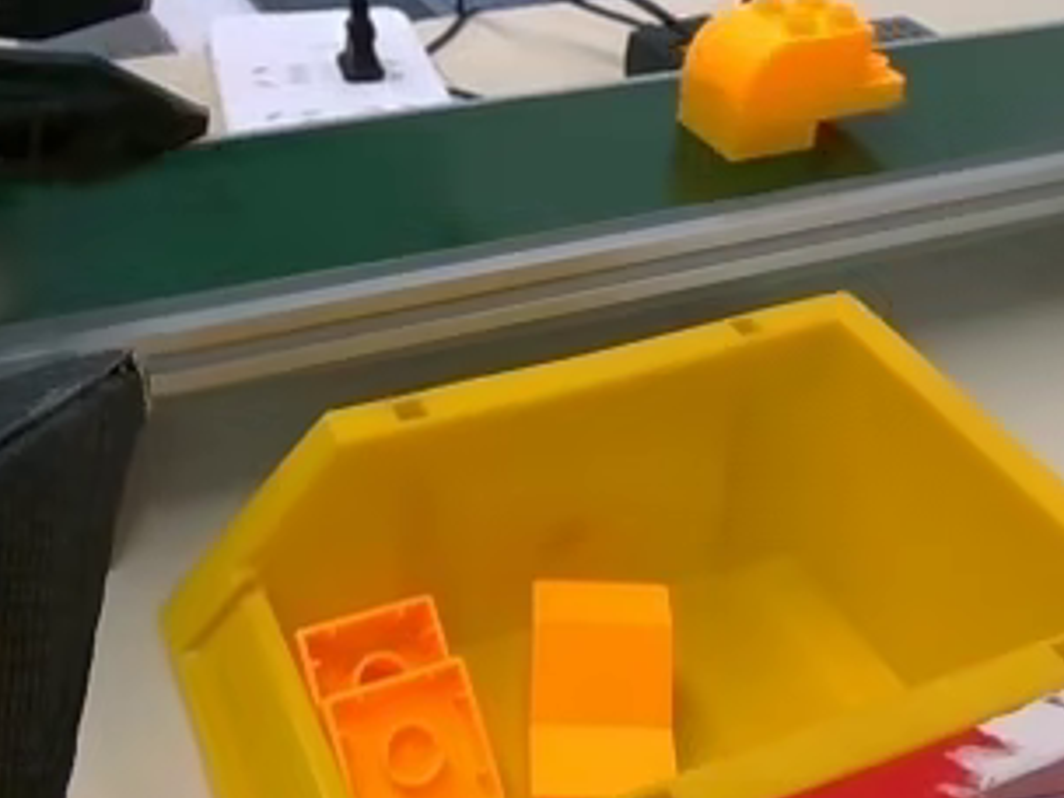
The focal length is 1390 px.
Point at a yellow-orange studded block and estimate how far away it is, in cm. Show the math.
Position in the image: (785, 68)
Edge pixels: (681, 122), (869, 28)
Apparent span = sqrt((869 - 681)**2 + (122 - 28)**2) = 210 px
Actual span ~ 6.2 cm
Depth = focal length * actual span / apparent span = 1390 * 6.2 / 210 = 41.0 cm
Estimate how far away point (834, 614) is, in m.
0.340
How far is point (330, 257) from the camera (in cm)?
35.8
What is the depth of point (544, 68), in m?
0.657
